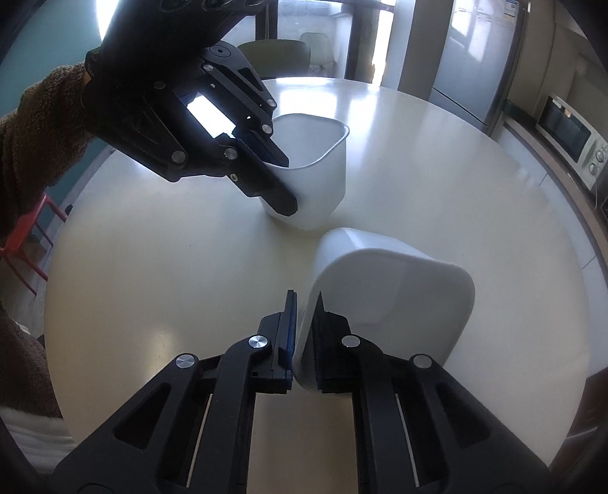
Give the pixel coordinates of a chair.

column 281, row 53

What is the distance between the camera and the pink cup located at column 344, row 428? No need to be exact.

Not in frame.

